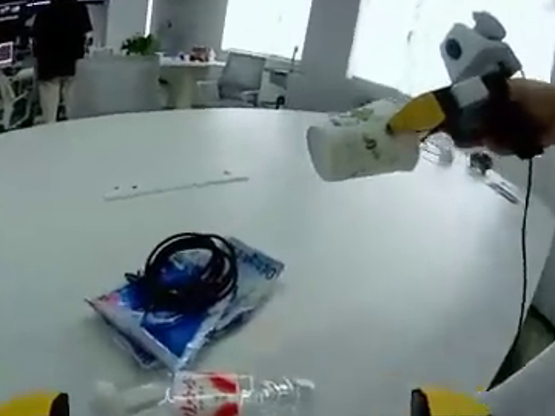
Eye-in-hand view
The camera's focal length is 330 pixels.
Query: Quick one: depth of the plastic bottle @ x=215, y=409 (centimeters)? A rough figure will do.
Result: 19
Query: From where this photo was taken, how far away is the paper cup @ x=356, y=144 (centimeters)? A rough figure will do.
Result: 26
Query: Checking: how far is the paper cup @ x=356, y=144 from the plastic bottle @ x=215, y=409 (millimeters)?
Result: 229
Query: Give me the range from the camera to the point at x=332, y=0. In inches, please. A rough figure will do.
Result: 107
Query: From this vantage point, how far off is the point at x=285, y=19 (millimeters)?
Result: 3355
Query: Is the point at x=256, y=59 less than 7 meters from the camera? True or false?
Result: true
